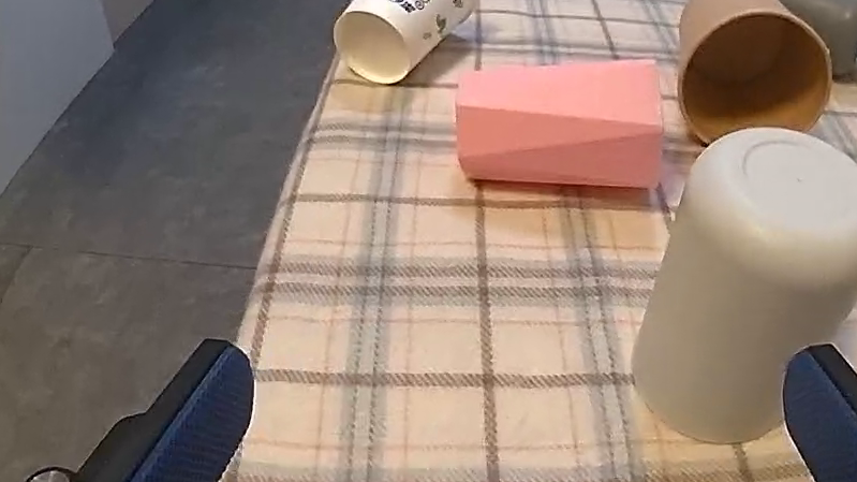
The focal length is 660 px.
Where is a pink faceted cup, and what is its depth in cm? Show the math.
Pixel: (563, 126)
Endpoints: (456, 125), (663, 125)
Size in the image = 663 - 456 = 207 px
Real size ≈ 9.7 cm
Distance from the camera = focal length · real size / size in the image = 660 · 9.7 / 207 = 30.9 cm
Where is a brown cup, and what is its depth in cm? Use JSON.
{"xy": [756, 72], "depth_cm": 42.6}
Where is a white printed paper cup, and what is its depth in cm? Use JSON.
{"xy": [408, 8], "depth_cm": 38.0}
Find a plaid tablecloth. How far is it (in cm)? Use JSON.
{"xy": [499, 394], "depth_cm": 24.2}
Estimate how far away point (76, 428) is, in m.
0.673
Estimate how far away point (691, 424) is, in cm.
22.6
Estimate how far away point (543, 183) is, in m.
0.340
